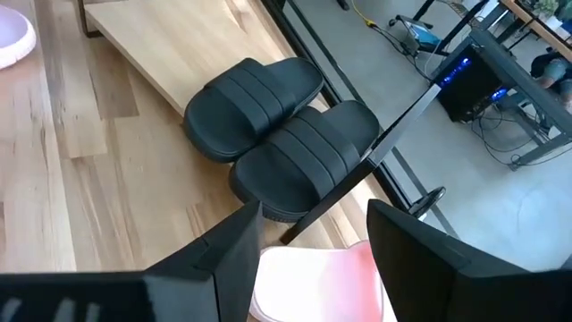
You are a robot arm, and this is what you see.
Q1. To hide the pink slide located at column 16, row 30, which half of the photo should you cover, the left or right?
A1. Left

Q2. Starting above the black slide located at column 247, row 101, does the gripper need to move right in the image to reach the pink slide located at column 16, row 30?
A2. No

